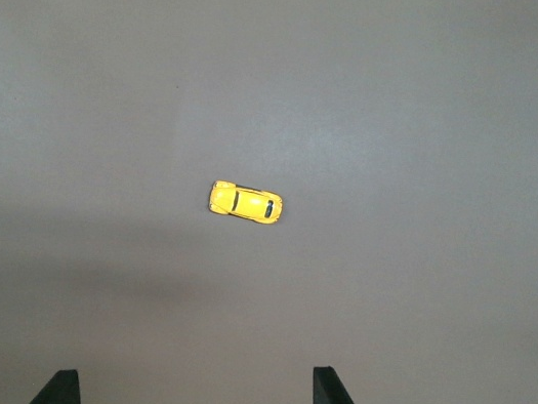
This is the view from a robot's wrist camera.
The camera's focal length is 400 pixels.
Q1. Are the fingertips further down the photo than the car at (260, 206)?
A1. Yes.

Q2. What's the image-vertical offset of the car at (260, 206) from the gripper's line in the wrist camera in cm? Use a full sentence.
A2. The vertical component of the car at (260, 206)'s offset from the gripper axis, in the wrist image, is 4.4 cm up.

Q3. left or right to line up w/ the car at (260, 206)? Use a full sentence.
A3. To line up with the car at (260, 206), the gripper must shift right.

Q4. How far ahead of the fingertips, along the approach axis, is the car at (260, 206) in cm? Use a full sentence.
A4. The forward offset of the car at (260, 206) from the gripper's fingertips along the approach axis is 42.3 cm.

